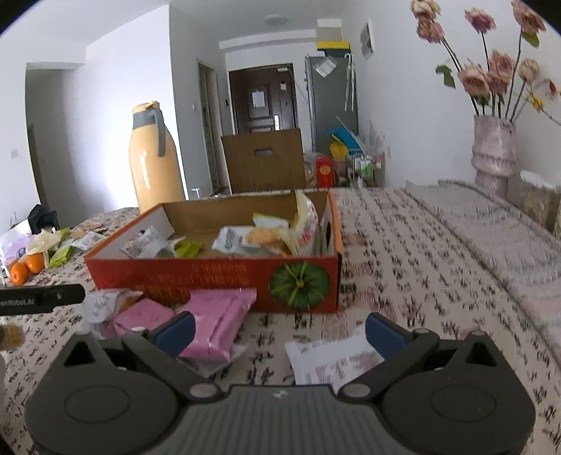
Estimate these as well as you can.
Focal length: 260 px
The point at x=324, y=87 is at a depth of 2.546 meters.
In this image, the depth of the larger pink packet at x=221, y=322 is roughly 0.210 meters.
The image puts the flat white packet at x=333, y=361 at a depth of 0.182 meters.
